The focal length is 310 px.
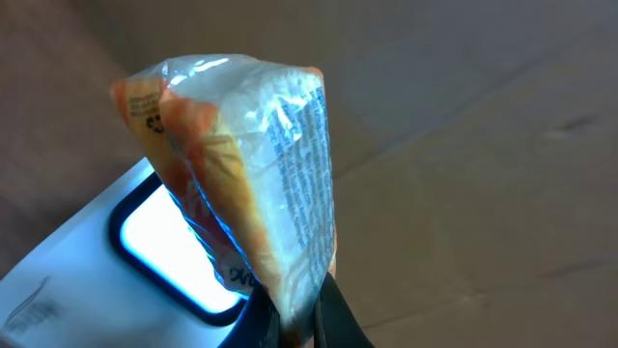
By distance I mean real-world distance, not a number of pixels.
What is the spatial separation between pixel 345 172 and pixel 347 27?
0.098 meters

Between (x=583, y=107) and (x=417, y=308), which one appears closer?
(x=583, y=107)

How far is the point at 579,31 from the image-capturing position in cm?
16.0

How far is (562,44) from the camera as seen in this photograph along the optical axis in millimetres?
164

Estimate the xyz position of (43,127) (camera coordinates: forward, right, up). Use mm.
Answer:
(186, -158, 27)

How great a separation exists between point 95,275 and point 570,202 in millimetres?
259

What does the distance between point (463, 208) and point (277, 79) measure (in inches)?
7.65

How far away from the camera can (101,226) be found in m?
0.120

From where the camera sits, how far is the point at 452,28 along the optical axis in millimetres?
175

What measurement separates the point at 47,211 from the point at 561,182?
11.73 inches

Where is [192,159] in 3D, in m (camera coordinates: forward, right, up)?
(0.057, -0.021, 0.003)

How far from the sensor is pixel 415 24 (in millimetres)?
180

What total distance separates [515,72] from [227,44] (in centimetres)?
18.2

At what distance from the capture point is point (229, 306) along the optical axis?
0.141 m

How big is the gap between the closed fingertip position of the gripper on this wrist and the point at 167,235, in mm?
72

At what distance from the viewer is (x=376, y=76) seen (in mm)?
199

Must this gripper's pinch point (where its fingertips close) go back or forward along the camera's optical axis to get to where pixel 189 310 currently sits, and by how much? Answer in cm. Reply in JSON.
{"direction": "forward", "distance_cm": 3.6}

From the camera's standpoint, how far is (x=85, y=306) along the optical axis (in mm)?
117

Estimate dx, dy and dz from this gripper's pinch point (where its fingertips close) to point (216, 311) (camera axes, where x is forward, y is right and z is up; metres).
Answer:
(0.042, -0.039, -0.026)

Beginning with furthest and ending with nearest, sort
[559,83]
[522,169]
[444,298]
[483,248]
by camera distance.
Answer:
[444,298]
[483,248]
[522,169]
[559,83]

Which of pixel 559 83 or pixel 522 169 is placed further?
pixel 522 169

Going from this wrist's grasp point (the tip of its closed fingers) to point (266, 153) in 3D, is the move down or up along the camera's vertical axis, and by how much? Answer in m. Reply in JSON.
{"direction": "up", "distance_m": 0.039}

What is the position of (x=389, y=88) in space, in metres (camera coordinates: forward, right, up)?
(0.199, 0.053, 0.054)

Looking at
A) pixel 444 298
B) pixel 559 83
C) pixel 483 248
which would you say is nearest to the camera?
pixel 559 83

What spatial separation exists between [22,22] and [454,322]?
15.47 inches

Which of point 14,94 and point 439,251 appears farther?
point 439,251

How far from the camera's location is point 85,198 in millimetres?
183
